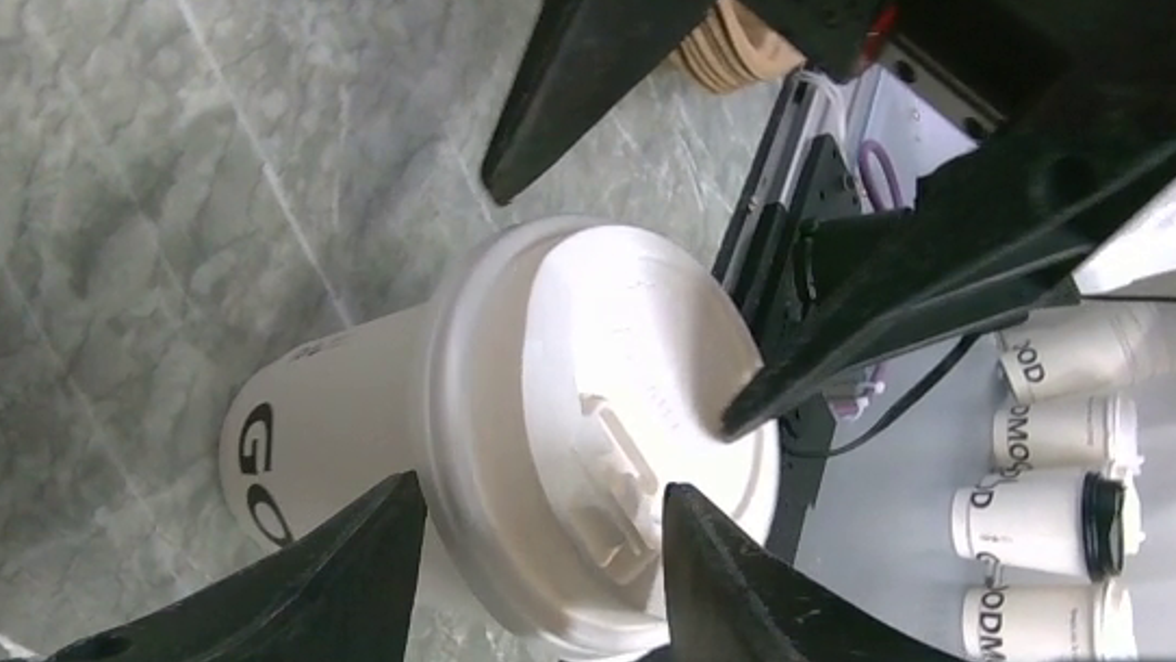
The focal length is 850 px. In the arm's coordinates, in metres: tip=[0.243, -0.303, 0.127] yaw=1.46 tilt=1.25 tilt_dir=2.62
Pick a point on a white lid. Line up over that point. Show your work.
White lid: pixel (636, 344)
Spot straight below the gripper: (540, 499)
Error right in the image ≈ 0.019 m
Error up in the image ≈ 0.030 m
Image right, in the arm's axes = (cos(yaw), sin(yaw)) = (cos(1.46), sin(1.46)) = (0.111, 0.994)
Image up, in the arm's axes = (-sin(yaw), cos(yaw)) = (-0.994, 0.111)
Move = error right × image right + error up × image up = 0.019 × (0.111, 0.994) + 0.030 × (-0.994, 0.111) = (-0.028, 0.022) m
Goal = tip + move = (0.243, -0.303) + (-0.028, 0.022) = (0.215, -0.281) m
Distance to move = √((-0.028)² + 0.022²) = 0.036 m
Lined up already (within 0.02 m)? 0.036 ≥ 0.02, so no
